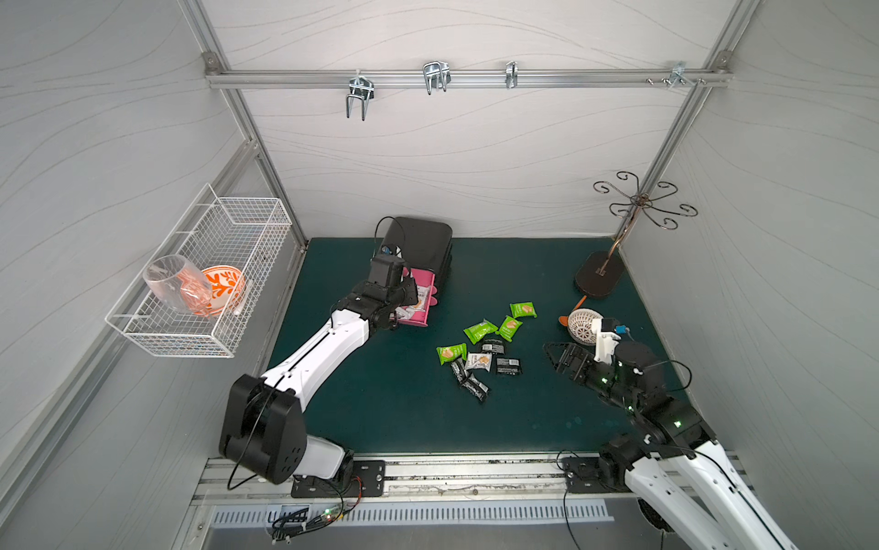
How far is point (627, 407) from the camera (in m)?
0.58
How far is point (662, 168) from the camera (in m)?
1.03
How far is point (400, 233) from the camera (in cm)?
103.5
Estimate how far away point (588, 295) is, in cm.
107.6
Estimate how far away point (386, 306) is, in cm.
65.1
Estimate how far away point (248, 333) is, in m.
0.64
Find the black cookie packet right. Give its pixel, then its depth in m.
(509, 366), 0.914 m
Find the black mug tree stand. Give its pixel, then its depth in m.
(600, 274), 1.123 m
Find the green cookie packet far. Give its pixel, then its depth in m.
(520, 310), 1.036 m
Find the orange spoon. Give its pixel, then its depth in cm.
(563, 320), 100.5 cm
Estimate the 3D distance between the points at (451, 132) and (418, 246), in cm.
34.2
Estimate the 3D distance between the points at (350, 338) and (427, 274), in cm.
41.6
